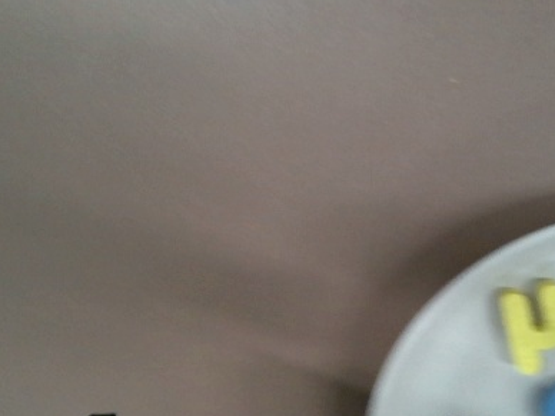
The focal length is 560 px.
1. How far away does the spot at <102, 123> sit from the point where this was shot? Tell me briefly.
0.24 m.
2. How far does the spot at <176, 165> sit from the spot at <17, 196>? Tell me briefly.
~0.08 m
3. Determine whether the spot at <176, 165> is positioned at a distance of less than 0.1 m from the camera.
no
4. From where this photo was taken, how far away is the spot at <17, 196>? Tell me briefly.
The spot at <17, 196> sits about 0.26 m away.
